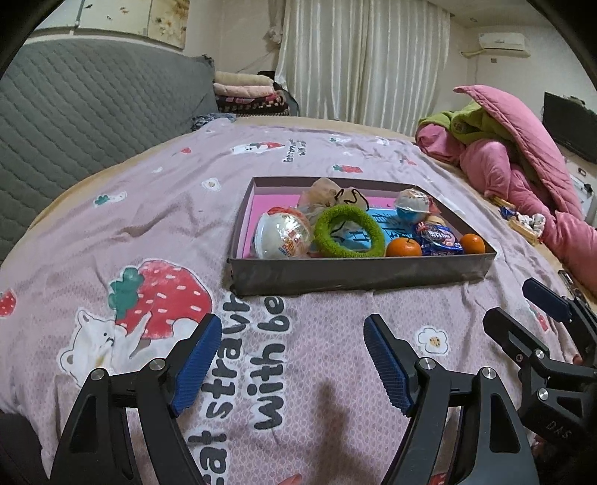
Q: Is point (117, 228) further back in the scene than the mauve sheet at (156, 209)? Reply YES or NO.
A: NO.
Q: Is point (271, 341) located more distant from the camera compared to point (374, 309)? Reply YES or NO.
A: NO.
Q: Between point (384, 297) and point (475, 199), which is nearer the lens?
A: Point (384, 297).
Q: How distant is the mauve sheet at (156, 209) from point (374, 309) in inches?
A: Approx. 12.7 inches.
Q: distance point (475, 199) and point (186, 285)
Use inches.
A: Approx. 23.8 inches.
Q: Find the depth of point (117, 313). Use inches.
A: Approx. 6.3 inches.
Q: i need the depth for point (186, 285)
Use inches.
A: Approx. 7.2 inches.
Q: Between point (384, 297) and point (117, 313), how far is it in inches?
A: Approx. 9.7 inches.
